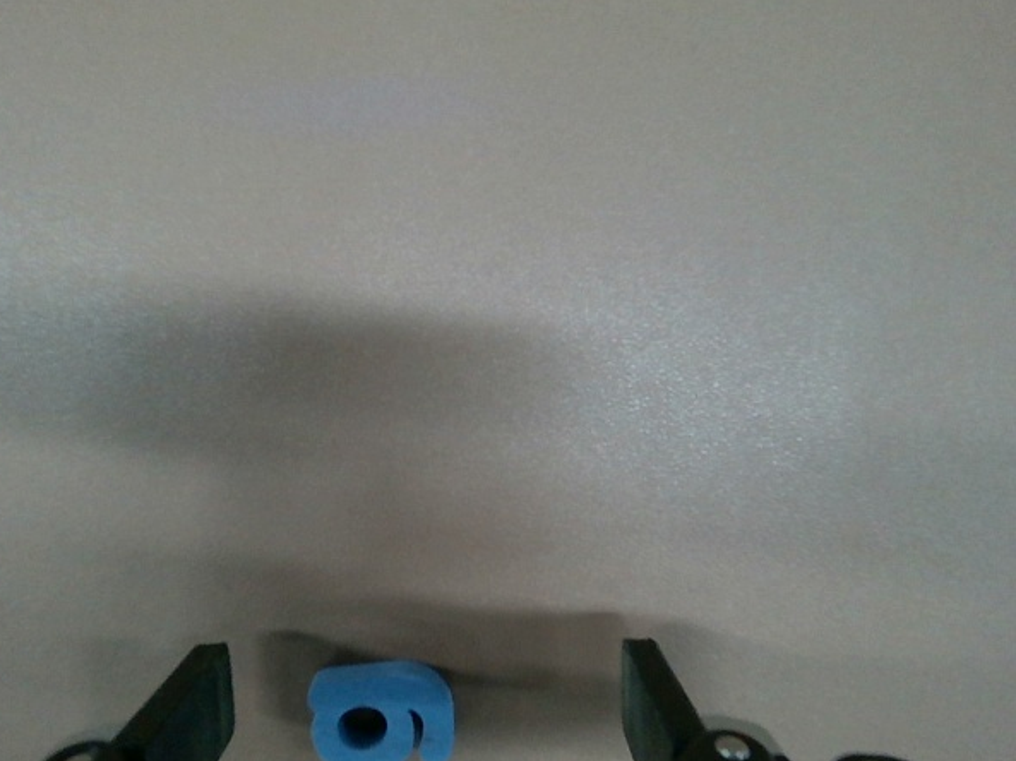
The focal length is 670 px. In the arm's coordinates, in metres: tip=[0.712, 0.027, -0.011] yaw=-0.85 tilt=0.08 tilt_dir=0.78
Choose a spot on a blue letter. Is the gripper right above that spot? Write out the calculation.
Blue letter: at (379, 719)
Spot straight below the gripper: (427, 652)
Gap right in the picture: about -0.010 m
Gap up in the picture: about -0.013 m
Picture right, in the arm's axes = (cos(yaw), sin(yaw)) = (cos(-0.85), sin(-0.85)) = (0.660, -0.751)
Picture up, in the arm's axes = (-sin(yaw), cos(yaw)) = (0.751, 0.660)
Move = gap right * picture right + gap up * picture up = -0.010 * (0.660, -0.751) + (-0.013) * (0.751, 0.660) = (-0.016, -0.001) m
New position = tip + move = (0.712, 0.027) + (-0.016, -0.001) = (0.696, 0.026) m
Distance to move = sqrt((-0.016)^2 + (-0.001)^2) = 0.016 m
Lined up (within 0.02 m)? 0.016 < 0.02, so yes
